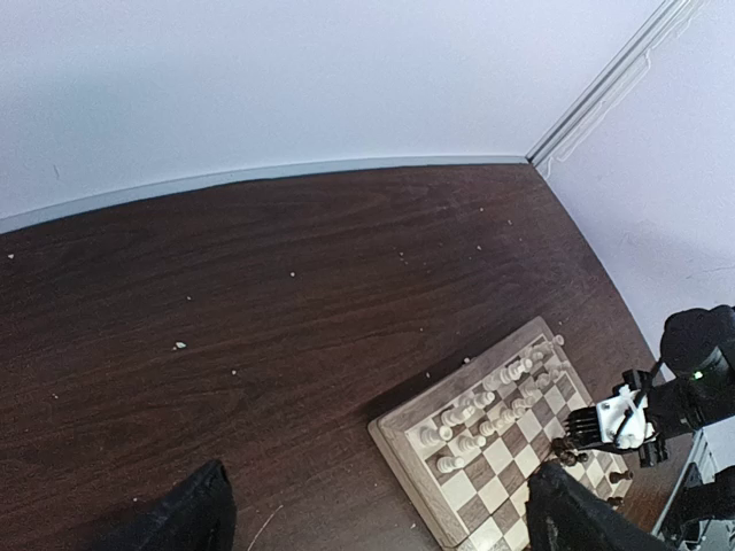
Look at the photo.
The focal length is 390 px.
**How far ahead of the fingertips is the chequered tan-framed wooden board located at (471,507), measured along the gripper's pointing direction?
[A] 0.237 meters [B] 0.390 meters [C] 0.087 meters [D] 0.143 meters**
D

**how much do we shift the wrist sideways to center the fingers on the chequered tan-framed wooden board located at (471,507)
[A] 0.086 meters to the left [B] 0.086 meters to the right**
B

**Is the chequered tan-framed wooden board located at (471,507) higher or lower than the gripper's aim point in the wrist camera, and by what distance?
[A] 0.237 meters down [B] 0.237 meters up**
A

